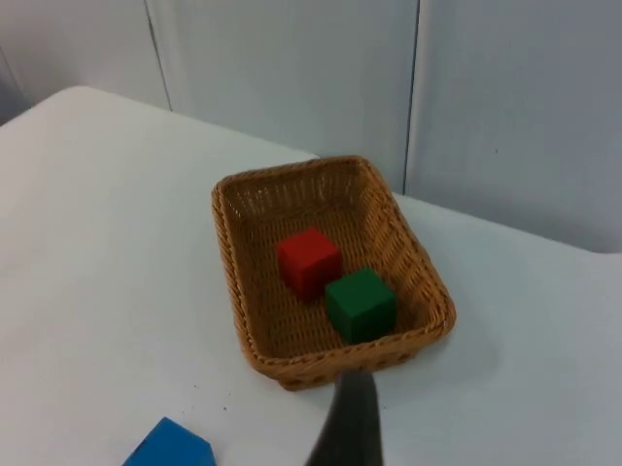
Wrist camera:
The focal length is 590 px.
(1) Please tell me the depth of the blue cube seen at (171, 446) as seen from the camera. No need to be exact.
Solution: approx. 47 centimetres
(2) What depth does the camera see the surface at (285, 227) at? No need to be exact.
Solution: approx. 70 centimetres
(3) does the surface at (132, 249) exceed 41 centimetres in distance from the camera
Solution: yep
